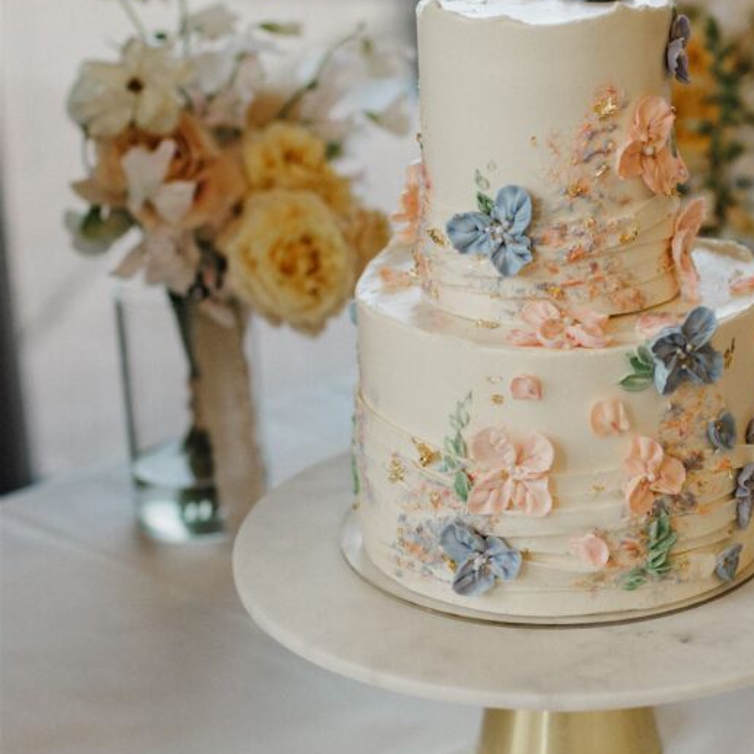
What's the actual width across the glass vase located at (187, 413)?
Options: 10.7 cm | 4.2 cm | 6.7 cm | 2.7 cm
6.7 cm
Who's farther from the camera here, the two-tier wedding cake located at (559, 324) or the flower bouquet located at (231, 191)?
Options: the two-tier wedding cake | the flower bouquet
the flower bouquet
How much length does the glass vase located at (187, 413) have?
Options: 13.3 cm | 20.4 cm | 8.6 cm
13.3 cm
